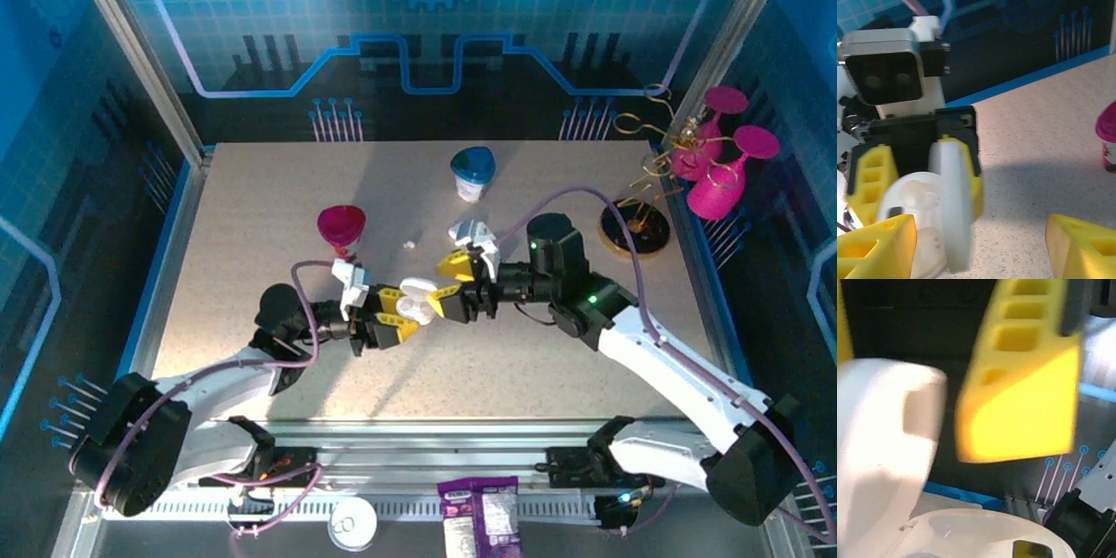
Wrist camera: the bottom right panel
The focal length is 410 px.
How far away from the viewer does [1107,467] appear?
0.427m

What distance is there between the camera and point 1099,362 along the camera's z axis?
717mm

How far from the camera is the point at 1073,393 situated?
0.104m

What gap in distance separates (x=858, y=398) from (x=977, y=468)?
0.696m

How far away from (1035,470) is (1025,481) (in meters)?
0.028

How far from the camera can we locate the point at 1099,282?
9.47 inches

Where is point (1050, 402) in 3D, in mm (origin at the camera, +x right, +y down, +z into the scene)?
(18, -4, 101)

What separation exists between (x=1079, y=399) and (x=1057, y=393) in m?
0.648

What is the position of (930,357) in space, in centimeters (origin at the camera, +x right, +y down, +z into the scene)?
(-1.9, -2.5, 17.2)

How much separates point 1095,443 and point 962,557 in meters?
0.705

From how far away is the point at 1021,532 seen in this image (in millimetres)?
90

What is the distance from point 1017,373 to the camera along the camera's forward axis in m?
0.095

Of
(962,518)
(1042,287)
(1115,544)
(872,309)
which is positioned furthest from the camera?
(1115,544)

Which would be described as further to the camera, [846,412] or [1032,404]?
[1032,404]

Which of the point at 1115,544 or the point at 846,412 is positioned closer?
the point at 846,412

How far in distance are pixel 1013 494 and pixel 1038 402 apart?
2.267 ft

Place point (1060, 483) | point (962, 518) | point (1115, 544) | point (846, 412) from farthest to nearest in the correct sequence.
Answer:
point (1060, 483) → point (1115, 544) → point (962, 518) → point (846, 412)

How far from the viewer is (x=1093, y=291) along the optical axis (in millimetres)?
240

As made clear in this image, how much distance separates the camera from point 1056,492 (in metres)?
0.768

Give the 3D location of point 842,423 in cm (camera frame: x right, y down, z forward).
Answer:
(-2.2, 0.1, 6.6)

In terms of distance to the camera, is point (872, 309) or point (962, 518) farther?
point (872, 309)

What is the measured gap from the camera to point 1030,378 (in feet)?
0.311
